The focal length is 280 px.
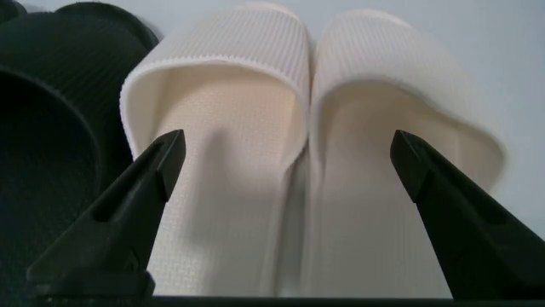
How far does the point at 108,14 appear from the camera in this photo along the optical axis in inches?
8.05

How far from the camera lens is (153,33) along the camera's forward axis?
0.216m

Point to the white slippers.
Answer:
(230,170)
